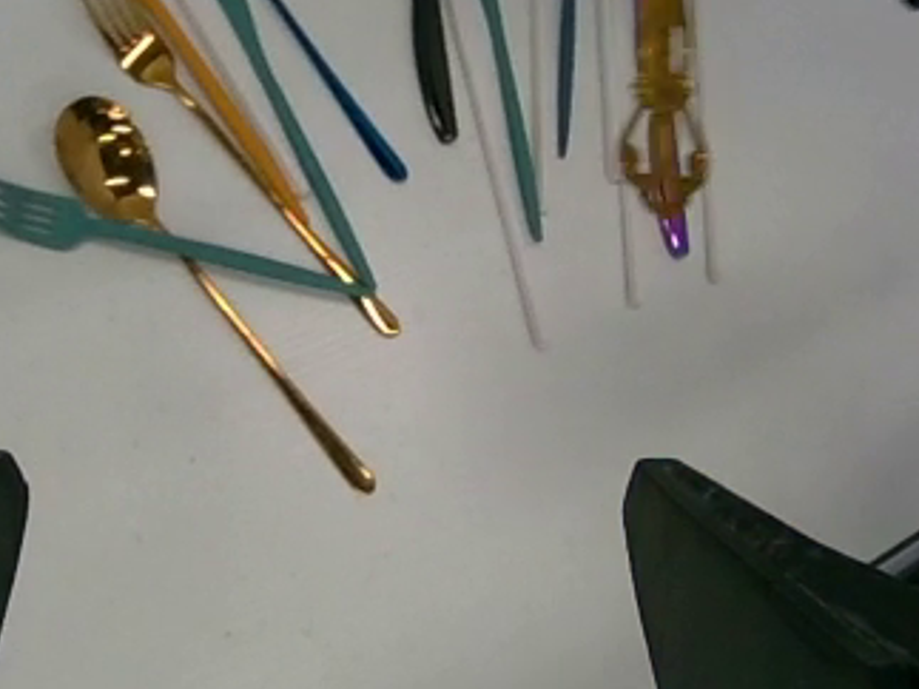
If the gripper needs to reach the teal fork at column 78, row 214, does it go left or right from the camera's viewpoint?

left

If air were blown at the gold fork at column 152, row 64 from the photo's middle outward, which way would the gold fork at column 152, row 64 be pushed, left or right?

left

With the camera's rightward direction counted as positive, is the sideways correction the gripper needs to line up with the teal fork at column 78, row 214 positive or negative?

negative

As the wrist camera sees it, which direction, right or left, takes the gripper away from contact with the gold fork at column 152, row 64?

right

